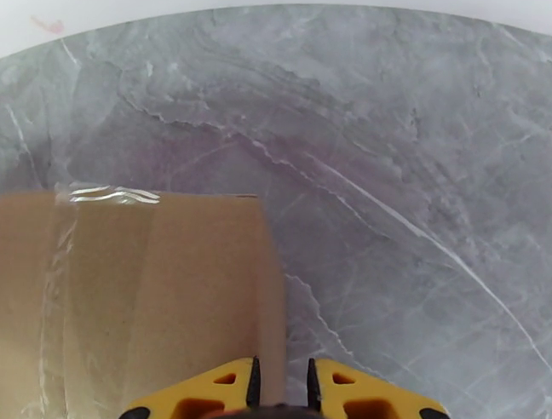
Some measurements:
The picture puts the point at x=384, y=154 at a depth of 29.9 cm.
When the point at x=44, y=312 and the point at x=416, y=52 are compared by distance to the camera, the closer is the point at x=44, y=312.
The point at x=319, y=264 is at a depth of 27.6 cm.
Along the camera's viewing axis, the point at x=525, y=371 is 22.0 cm out.
